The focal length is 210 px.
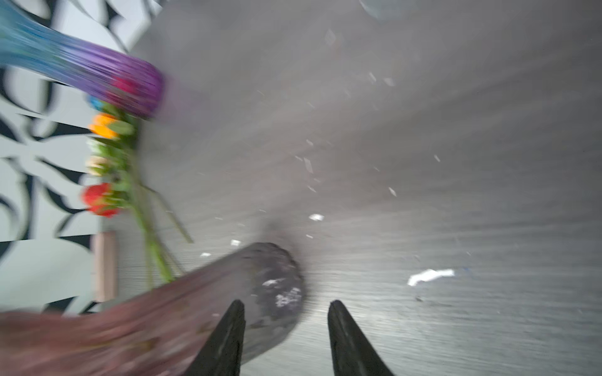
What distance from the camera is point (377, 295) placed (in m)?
0.198

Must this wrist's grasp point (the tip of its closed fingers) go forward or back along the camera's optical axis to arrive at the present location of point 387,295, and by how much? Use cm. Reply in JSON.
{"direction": "forward", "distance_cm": 9.9}

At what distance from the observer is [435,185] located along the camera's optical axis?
17.5 cm

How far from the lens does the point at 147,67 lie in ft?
1.399

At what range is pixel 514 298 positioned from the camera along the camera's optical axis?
147 millimetres

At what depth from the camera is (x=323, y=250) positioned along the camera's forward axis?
0.231 metres

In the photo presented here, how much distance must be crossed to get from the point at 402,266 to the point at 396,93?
14.7 cm

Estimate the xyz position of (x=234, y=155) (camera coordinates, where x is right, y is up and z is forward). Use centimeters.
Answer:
(-8.7, 4.8, 32.1)

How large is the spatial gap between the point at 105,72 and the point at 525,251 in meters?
0.598

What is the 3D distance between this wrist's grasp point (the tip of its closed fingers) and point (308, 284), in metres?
0.155

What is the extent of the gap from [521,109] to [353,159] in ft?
0.402

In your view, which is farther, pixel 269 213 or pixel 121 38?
pixel 121 38

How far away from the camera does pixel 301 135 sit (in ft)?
0.835

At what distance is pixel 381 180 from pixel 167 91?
1.562 feet

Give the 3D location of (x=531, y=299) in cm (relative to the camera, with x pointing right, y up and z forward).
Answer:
(16.2, -6.9, 14.2)

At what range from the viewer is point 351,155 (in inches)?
8.56

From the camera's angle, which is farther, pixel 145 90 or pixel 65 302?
pixel 65 302

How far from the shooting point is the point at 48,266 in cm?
57.3

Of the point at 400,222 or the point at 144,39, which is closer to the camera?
the point at 400,222

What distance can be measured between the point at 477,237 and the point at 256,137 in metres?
0.257

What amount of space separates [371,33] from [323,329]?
293 millimetres

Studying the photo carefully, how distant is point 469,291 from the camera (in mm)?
161

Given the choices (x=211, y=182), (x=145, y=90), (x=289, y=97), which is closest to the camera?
(x=289, y=97)

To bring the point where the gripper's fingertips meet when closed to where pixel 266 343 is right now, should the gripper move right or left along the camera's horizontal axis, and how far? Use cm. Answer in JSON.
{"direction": "left", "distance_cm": 2.5}

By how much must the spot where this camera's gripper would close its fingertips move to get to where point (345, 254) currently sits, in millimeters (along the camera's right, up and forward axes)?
(54, -12, 122)

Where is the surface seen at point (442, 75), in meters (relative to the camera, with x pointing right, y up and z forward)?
(0.126, 0.088, 0.176)

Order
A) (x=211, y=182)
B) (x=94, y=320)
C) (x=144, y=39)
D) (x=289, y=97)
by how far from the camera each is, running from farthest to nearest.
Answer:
(x=144, y=39)
(x=211, y=182)
(x=289, y=97)
(x=94, y=320)
